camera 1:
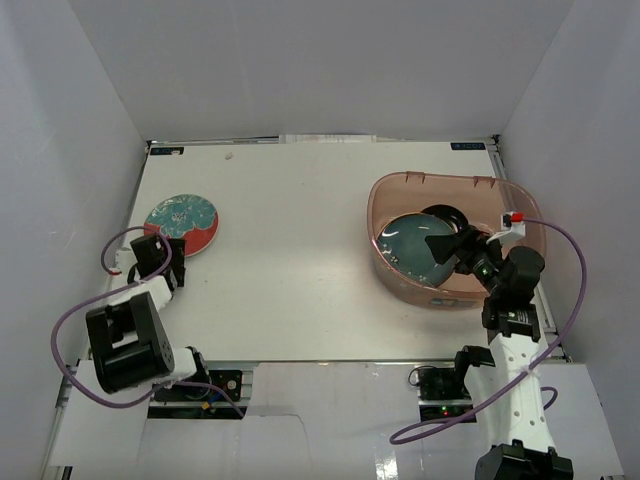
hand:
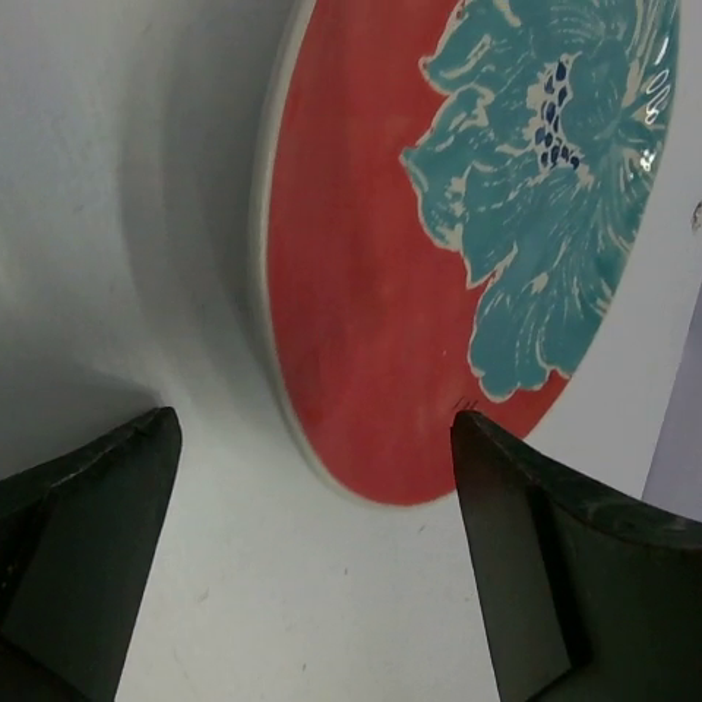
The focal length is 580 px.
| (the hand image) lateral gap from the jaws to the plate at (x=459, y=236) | Right: 2in. |
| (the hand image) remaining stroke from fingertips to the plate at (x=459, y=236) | 3in. |
